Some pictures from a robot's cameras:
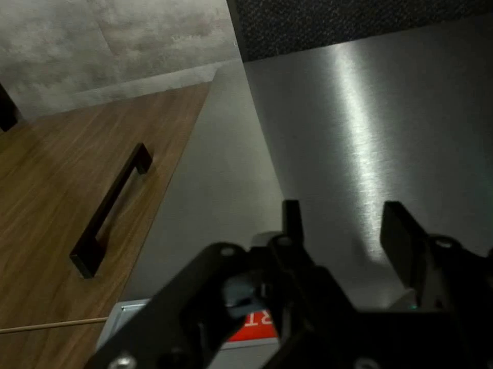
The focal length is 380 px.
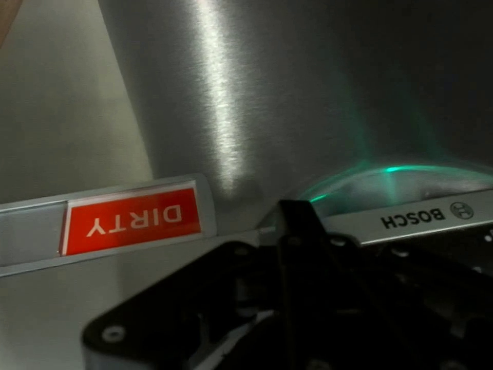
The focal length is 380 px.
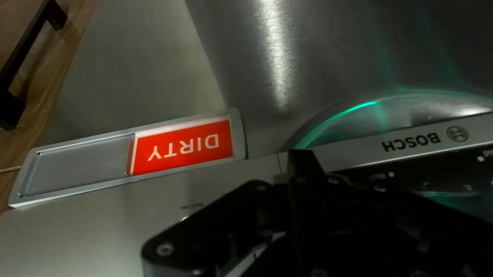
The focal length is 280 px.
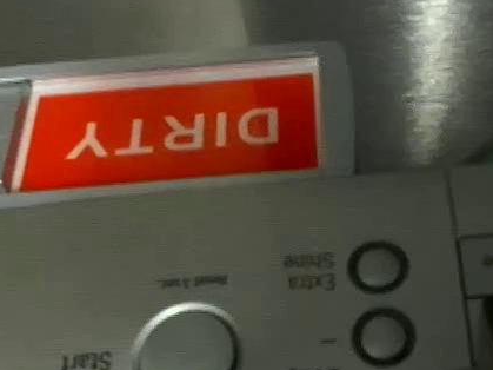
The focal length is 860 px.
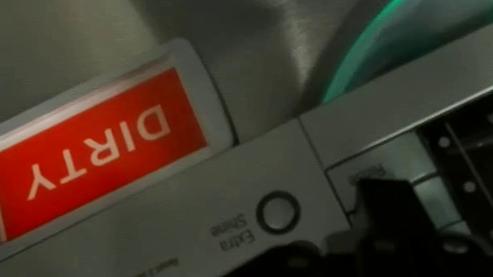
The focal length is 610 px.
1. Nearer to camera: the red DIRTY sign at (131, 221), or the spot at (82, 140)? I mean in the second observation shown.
The red DIRTY sign at (131, 221).
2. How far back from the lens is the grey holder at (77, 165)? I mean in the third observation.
Approx. 21.7 cm.
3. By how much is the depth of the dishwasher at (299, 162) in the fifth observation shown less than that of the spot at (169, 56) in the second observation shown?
17.1 cm.
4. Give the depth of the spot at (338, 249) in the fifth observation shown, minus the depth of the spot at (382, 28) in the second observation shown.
-22.2 cm.
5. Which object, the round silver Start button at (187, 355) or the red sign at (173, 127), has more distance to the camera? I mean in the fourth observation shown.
The red sign.
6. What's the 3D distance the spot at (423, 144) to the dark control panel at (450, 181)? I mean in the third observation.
Approx. 2.5 cm.
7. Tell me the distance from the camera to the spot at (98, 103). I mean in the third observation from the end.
Approx. 26.5 cm.
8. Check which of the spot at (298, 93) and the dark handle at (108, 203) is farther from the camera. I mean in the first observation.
The spot at (298, 93).
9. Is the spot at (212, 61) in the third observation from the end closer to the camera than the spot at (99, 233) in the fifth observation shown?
No.
